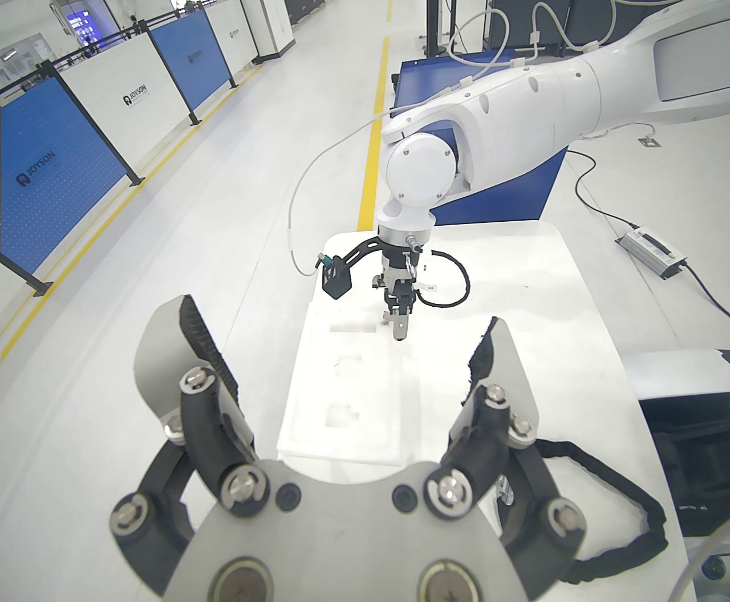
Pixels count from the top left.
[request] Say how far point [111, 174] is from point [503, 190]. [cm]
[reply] About 346.9 centimeters.
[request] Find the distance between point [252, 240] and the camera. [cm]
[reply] About 183.7 centimeters.
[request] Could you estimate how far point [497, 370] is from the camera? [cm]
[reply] About 9.3 centimeters.
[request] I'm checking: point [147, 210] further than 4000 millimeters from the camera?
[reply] Nope.
